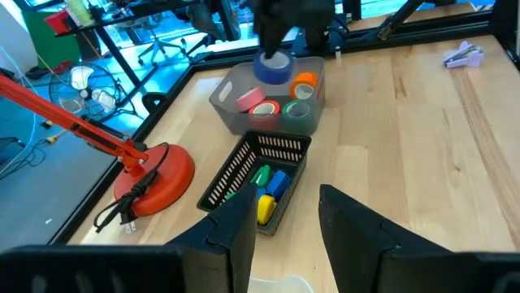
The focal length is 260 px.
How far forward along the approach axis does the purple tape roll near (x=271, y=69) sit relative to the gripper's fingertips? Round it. 32cm.
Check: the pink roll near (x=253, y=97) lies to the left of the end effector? Yes.
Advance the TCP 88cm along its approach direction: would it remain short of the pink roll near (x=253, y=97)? No.
